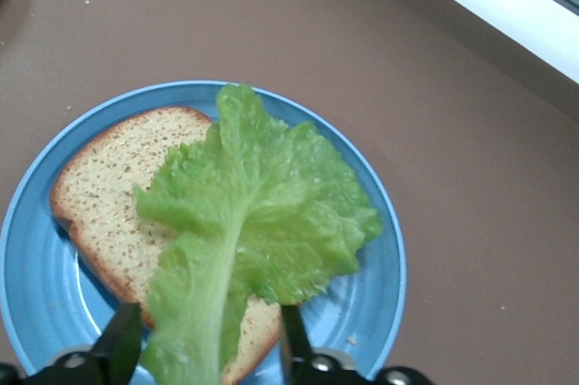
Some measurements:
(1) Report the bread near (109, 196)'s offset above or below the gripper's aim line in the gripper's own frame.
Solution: up by 0.044 metres
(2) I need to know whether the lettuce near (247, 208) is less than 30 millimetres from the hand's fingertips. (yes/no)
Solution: no
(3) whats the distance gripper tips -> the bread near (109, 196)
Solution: approximately 0.085 metres
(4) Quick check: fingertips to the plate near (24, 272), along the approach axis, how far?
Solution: approximately 0.026 metres
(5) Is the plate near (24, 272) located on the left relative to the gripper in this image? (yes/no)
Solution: yes
